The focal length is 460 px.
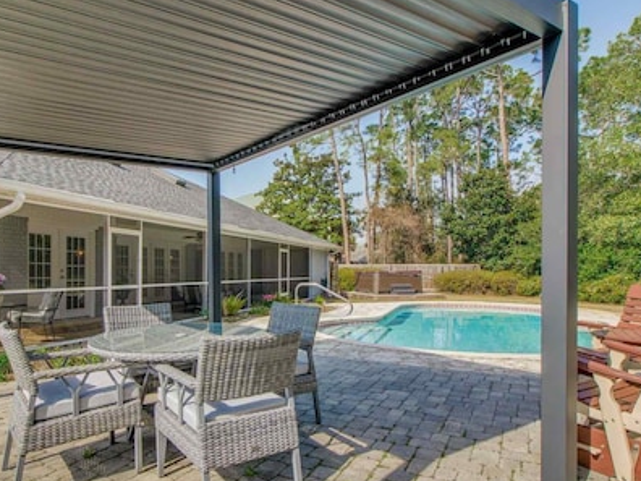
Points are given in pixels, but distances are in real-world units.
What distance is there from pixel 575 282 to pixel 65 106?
431cm

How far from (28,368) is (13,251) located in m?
7.44

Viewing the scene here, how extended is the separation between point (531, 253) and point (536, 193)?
389cm

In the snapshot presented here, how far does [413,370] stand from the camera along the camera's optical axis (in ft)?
20.1

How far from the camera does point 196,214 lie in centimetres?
1137

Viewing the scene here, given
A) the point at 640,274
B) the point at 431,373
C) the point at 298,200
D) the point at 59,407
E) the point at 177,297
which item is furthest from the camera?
the point at 298,200

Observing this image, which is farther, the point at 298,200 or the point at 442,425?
the point at 298,200

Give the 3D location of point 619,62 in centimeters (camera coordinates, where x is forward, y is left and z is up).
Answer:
(2109, -1230, 731)

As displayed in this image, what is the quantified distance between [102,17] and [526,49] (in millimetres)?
2692

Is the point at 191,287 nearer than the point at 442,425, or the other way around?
the point at 442,425

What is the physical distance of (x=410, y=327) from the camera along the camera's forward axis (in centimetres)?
1288

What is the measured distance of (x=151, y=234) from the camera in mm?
11424

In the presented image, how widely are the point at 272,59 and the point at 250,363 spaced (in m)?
2.20

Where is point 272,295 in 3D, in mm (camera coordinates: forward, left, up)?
(14649, 1603, -1818)

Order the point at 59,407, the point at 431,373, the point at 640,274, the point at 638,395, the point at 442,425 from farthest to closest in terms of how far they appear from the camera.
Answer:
the point at 640,274, the point at 431,373, the point at 442,425, the point at 638,395, the point at 59,407

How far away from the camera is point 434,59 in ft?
11.9

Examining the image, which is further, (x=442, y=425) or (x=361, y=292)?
(x=361, y=292)

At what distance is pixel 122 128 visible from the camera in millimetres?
4830

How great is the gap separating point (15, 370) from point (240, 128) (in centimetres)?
330

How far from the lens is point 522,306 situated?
53.0 ft

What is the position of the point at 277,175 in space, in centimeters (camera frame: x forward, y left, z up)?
(2703, 264, 372)

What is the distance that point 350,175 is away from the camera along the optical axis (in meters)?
27.9

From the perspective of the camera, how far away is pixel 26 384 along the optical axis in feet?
8.46
